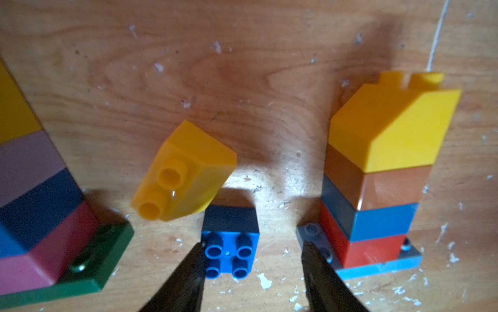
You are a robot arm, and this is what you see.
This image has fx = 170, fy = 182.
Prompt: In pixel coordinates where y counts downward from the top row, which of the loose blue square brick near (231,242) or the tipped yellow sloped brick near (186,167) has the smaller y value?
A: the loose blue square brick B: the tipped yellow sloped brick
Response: B: the tipped yellow sloped brick

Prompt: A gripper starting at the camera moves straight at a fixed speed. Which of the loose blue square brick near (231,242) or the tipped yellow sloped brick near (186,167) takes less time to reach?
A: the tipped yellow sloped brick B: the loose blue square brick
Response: A: the tipped yellow sloped brick

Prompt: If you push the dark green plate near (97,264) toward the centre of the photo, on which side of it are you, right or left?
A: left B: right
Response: A: left

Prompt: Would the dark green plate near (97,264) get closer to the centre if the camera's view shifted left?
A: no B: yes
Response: B: yes

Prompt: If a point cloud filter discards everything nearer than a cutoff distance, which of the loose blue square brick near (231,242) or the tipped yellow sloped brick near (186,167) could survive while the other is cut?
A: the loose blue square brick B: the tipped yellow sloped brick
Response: A: the loose blue square brick

